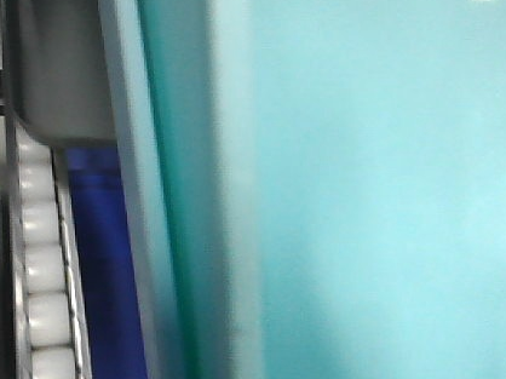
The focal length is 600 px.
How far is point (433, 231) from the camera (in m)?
0.204
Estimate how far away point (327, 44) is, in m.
0.188
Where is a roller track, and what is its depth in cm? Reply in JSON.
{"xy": [45, 305], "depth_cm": 34.7}
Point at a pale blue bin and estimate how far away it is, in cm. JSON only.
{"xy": [398, 233], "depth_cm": 20.1}
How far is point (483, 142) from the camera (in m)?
0.206
